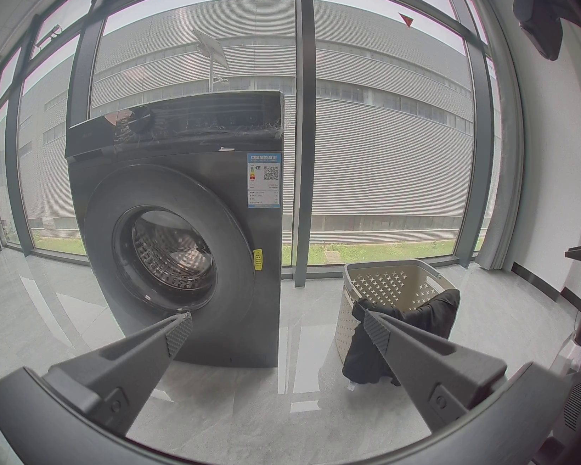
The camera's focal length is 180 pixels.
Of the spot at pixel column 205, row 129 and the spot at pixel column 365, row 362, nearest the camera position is the spot at pixel column 205, row 129.
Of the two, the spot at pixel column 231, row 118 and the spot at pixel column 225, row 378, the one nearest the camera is the spot at pixel column 231, row 118.
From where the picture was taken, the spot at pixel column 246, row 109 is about 29.4 cm away.
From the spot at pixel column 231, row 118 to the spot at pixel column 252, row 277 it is 32.9 cm.
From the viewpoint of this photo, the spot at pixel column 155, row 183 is 30.2 cm away.
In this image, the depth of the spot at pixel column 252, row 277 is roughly 39.5 cm.
